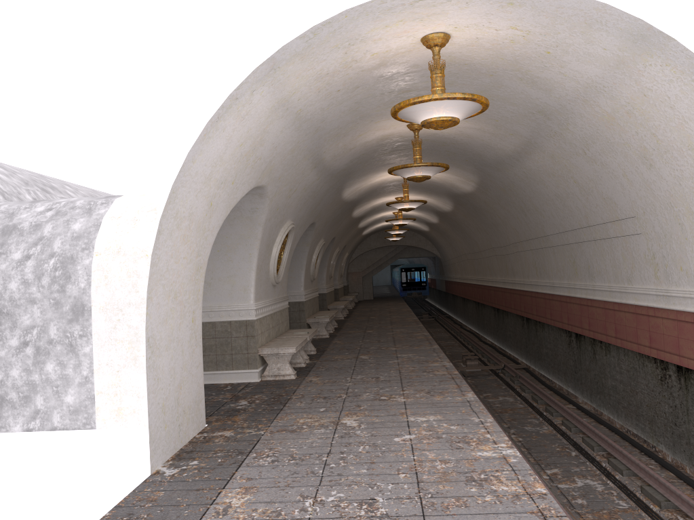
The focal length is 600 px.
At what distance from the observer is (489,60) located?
6795 millimetres

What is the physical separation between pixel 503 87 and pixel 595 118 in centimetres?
119

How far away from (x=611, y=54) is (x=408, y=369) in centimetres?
577

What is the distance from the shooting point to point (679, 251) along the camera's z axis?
7.06 metres

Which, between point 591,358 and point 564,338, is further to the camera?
point 564,338

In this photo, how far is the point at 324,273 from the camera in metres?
21.4

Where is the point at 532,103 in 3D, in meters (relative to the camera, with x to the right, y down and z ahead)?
(2.40, -2.02, 7.75)

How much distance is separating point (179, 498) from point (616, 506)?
194 inches

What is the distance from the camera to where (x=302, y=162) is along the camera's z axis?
8961mm

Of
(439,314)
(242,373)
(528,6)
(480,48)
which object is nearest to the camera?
(528,6)

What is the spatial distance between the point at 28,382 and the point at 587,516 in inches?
253

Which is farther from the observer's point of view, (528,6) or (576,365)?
(576,365)

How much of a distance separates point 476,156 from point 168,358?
309 inches

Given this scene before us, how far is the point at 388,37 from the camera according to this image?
600 centimetres

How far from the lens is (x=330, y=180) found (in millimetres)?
11738

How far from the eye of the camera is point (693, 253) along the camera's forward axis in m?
6.75

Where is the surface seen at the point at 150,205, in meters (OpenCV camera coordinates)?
(-2.43, -0.68, 7.45)

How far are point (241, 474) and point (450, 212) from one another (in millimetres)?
16051

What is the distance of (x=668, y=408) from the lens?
7897 millimetres

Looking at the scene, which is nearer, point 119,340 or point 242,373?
point 119,340

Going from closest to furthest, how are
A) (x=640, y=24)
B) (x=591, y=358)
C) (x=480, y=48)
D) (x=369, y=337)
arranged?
(x=640, y=24), (x=480, y=48), (x=591, y=358), (x=369, y=337)

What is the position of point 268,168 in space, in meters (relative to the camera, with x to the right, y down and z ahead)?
(-1.01, -1.17, 7.69)

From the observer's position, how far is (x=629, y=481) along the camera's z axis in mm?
7168
